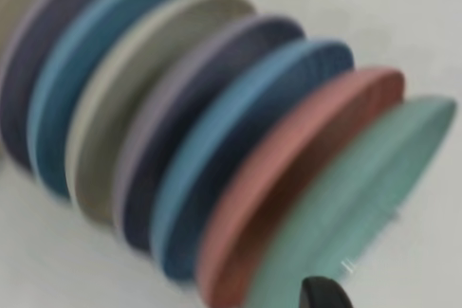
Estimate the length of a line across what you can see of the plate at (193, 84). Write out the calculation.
Real span ≈ 14.8 cm
Edge pixels: (115, 220), (261, 15)
Span in pixels = √((261 − 115)² + (220 − 15)²) = 252 px
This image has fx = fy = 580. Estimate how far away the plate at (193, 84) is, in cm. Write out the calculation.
Depth = focal length × real span ÷ span in pixels = 580 × 14.8 ÷ 252 = 34.1 cm
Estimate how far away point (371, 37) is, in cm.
51.3
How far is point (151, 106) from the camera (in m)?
0.320
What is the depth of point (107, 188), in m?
0.388
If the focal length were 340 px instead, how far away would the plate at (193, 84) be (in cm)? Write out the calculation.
Depth = focal length × real span ÷ span in pixels = 340 × 14.8 ÷ 252 = 20.0 cm
